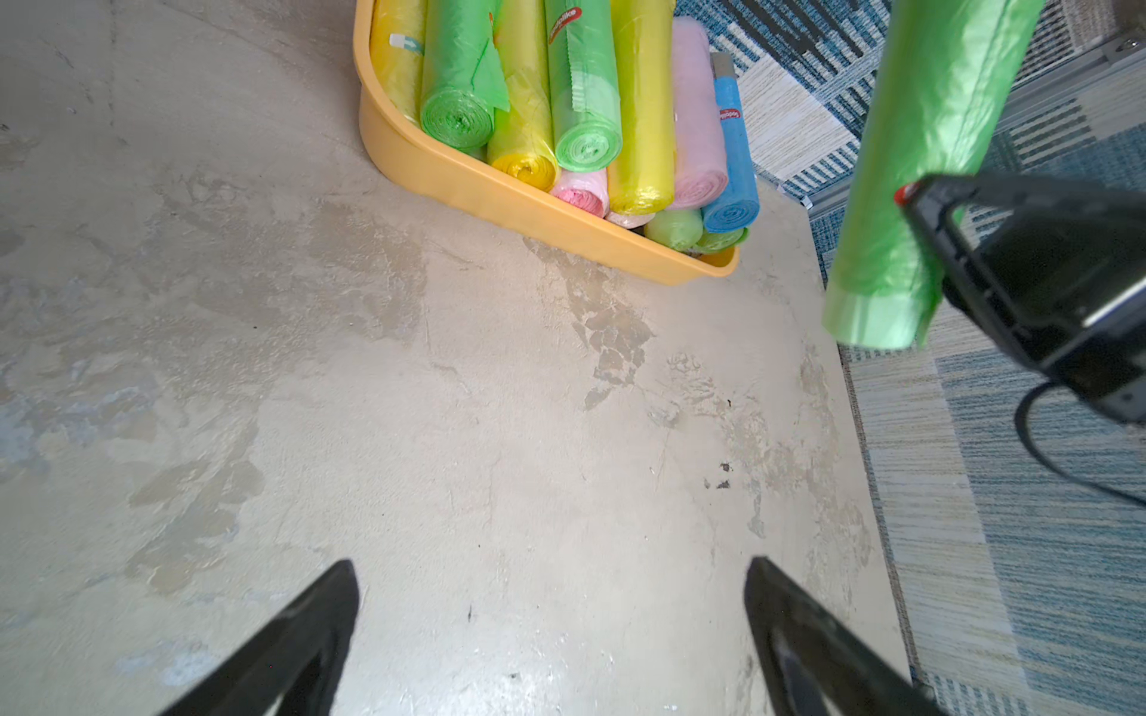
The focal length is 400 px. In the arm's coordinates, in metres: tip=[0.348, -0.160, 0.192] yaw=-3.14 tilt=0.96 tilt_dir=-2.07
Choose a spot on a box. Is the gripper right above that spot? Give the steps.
Box: at (558, 216)
Where the gripper would land: (385, 529)
Gap right in the picture ≈ 0.073 m
Gap up in the picture ≈ 0.184 m
Picture right, in the arm's axes = (cos(yaw), sin(yaw)) = (cos(-3.14), sin(-3.14)) = (-1.000, -0.002)
Picture up, in the arm's axes = (-sin(yaw), cos(yaw)) = (0.002, -1.000)
Move = gap right × picture right + gap up × picture up = 0.073 × (-1.000, -0.002) + 0.184 × (0.002, -1.000) = (-0.073, -0.184) m
New position = tip + move = (0.348, -0.160) + (-0.073, -0.184) = (0.275, -0.344) m
Distance to move = √((-0.073)² + (-0.184)²) = 0.198 m
Lined up (within 0.02 m)? 0.198 ≥ 0.02, so no
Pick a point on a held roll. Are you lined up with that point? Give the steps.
Held roll: at (918, 156)
Where the gripper would land: (385, 529)
Gap right in the picture ≈ 0.140 m
Gap up in the picture ≈ 0.140 m
Picture right, in the arm's axes = (cos(yaw), sin(yaw)) = (cos(-3.14), sin(-3.14)) = (-1.000, -0.002)
Picture up, in the arm's axes = (-sin(yaw), cos(yaw)) = (0.002, -1.000)
Move = gap right × picture right + gap up × picture up = 0.140 × (-1.000, -0.002) + 0.140 × (0.002, -1.000) = (-0.140, -0.140) m
New position = tip + move = (0.348, -0.160) + (-0.140, -0.140) = (0.208, -0.300) m
Distance to move = √((-0.140)² + (-0.140)²) = 0.198 m
Lined up (within 0.02 m)? 0.198 ≥ 0.02, so no
